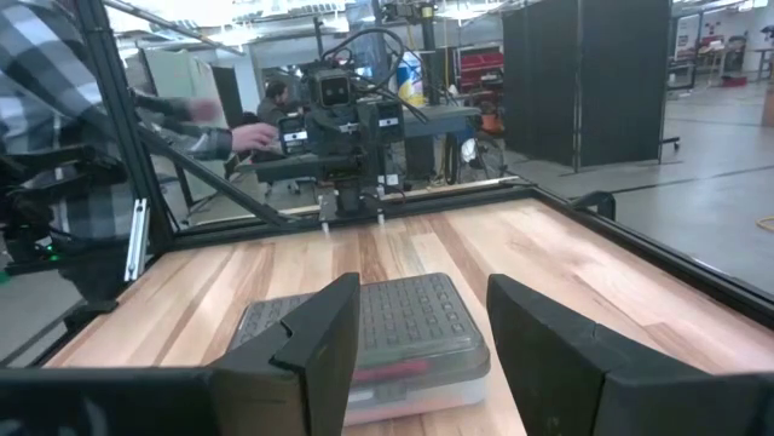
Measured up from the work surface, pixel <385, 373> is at 2 in.
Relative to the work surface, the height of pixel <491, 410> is 0 in.
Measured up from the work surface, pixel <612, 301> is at 0 in.
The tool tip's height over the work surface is 8 in.
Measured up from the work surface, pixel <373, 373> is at 2 in.
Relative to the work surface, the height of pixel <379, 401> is 1 in.
